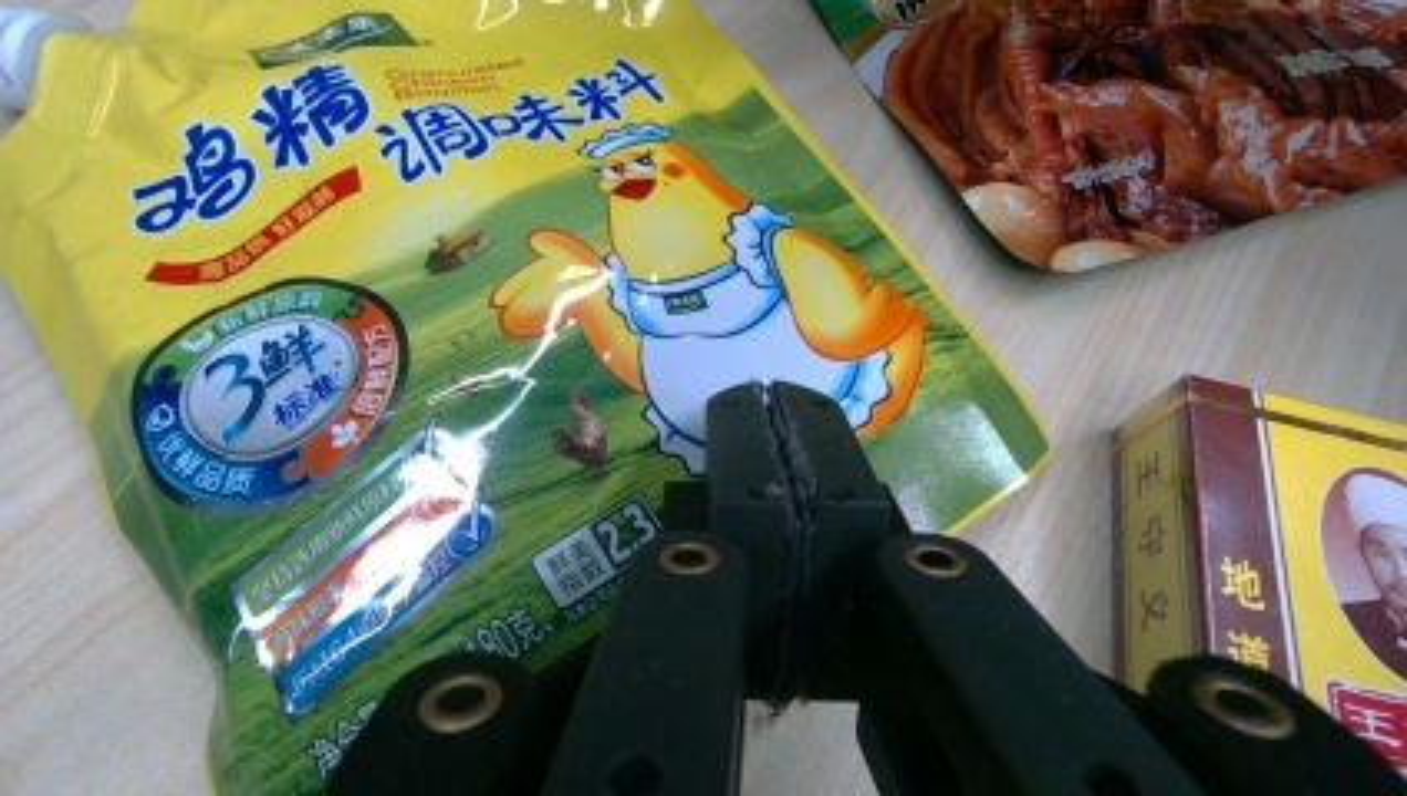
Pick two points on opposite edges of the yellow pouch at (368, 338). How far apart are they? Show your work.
Real size ≈ 14.3 cm
Edge pixels: (98, 452), (820, 149)
Size in pixels = √((820 − 98)² + (452 − 149)²) = 783 px
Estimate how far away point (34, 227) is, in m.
0.130
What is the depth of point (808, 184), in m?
0.149
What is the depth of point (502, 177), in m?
0.133
